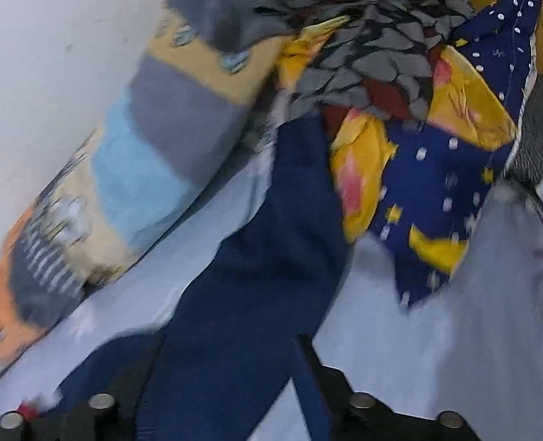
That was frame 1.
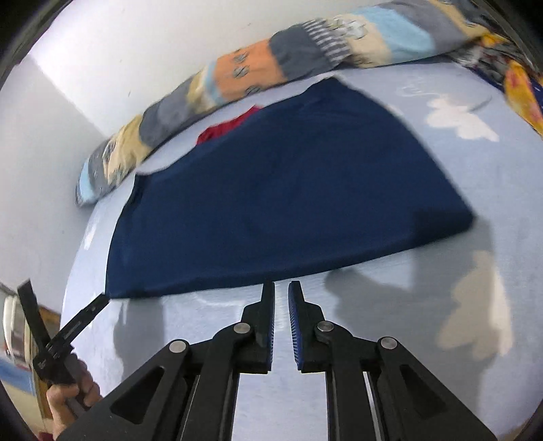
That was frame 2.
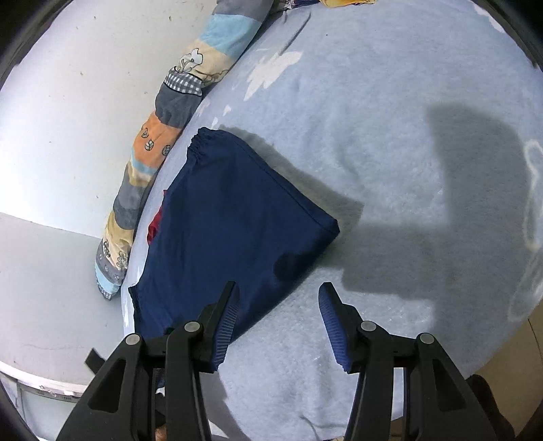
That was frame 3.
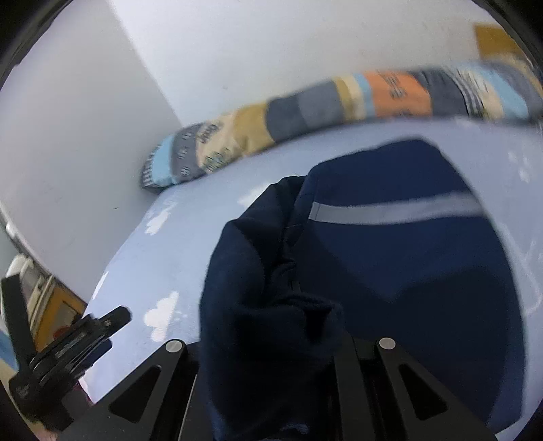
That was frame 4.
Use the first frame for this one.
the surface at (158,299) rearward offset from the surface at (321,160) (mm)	90
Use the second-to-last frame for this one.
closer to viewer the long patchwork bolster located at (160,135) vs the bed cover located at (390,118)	bed cover
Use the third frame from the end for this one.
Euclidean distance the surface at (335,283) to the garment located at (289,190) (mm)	102
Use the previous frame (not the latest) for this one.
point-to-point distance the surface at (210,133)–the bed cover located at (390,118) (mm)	257
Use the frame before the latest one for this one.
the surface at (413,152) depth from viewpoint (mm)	112
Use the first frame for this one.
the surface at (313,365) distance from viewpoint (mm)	90
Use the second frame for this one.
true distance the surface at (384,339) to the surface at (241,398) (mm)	134
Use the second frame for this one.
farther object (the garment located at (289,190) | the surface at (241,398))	garment located at (289,190)
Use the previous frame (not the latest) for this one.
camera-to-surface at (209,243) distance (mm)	227
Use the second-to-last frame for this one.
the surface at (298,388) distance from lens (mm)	140
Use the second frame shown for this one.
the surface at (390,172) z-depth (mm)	165
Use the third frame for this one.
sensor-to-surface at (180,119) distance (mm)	501
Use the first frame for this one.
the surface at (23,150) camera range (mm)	700
